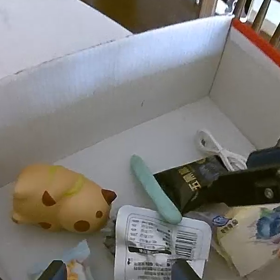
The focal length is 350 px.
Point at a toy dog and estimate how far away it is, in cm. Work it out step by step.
Location: (60, 199)
Edge pixels: (13, 188), (110, 211)
Apparent size = sqrt((110 - 13)**2 + (211 - 188)**2) = 100 px
Real size ~ 7.4 cm
Distance from the camera = focal length * real size / apparent size = 350 * 7.4 / 100 = 25.9 cm
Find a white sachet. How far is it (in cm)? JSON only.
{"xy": [156, 271], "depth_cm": 23.1}
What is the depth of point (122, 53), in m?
0.256
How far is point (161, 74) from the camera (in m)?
0.300
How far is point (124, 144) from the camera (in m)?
0.329
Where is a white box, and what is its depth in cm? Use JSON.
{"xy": [77, 94], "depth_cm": 26.4}
